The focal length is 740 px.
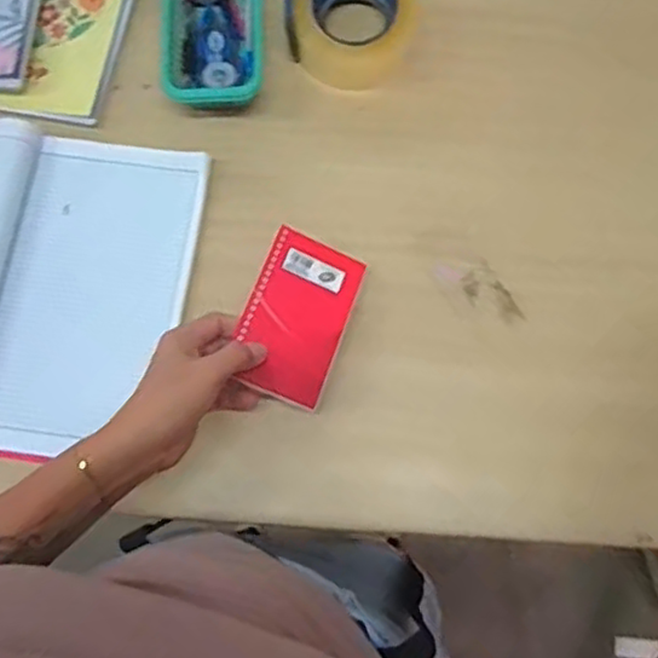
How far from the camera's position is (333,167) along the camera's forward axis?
26.26 inches

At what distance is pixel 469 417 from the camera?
617 millimetres

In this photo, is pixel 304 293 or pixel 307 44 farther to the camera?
pixel 307 44

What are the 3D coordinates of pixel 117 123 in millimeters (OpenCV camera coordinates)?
(-196, -191, 669)

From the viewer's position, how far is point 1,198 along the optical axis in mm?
638

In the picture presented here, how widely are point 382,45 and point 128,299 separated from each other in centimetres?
32.4

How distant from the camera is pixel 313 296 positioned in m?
0.602

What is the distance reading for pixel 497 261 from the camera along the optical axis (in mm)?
638

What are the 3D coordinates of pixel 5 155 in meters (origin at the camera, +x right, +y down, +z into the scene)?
(-0.289, -0.155, 0.642)

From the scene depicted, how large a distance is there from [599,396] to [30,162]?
20.80 inches

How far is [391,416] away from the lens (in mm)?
620

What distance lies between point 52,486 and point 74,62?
0.409 meters

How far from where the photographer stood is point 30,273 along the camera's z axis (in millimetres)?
634

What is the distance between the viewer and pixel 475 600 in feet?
4.783

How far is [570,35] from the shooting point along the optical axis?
70.6 centimetres

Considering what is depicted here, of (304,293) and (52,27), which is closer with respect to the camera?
(304,293)

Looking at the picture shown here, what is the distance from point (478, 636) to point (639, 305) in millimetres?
1008

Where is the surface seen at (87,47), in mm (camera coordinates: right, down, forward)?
(-232, -270, 683)

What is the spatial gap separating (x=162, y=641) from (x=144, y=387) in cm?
23.3

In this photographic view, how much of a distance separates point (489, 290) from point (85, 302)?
346 millimetres

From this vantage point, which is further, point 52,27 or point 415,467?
point 52,27
